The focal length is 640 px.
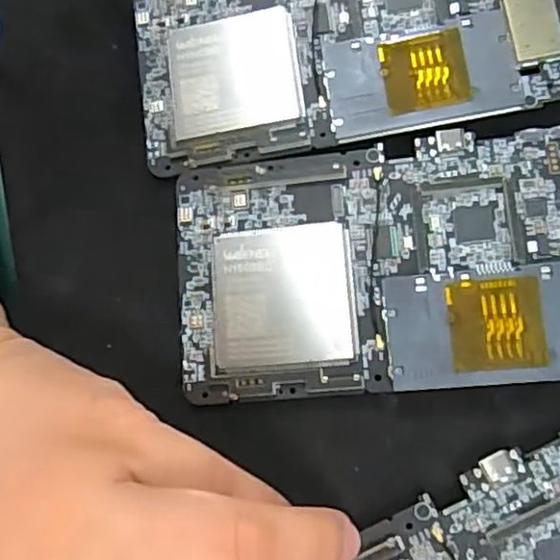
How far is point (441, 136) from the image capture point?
18.9cm

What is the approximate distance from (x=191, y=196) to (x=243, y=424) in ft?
0.236

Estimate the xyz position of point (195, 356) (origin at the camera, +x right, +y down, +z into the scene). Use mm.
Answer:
(-25, 22, 195)

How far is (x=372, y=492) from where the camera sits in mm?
187

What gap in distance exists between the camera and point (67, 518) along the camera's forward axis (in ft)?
0.450

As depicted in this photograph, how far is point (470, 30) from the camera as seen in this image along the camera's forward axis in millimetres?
191

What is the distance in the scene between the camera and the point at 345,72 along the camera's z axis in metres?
0.196

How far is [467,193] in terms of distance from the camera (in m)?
0.187

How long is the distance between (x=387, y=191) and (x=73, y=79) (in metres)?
0.117

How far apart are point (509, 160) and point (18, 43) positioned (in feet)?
0.567

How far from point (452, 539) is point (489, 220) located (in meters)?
0.089

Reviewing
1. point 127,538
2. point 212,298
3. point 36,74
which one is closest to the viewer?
point 127,538

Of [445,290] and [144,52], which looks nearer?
[445,290]

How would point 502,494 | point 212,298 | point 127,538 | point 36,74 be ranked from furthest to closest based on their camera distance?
point 36,74
point 212,298
point 502,494
point 127,538

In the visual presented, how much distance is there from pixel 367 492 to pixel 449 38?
138mm

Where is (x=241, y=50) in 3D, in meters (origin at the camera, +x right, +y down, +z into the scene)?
(-0.012, -0.076, 0.206)

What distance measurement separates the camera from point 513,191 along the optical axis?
0.185 meters

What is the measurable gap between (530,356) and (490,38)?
9.6cm

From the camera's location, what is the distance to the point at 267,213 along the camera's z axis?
0.198m

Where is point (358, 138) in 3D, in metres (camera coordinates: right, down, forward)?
(0.024, -0.045, 0.195)

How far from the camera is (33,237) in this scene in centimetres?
20.7

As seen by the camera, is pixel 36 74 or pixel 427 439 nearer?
pixel 427 439

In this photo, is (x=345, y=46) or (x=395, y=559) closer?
(x=395, y=559)
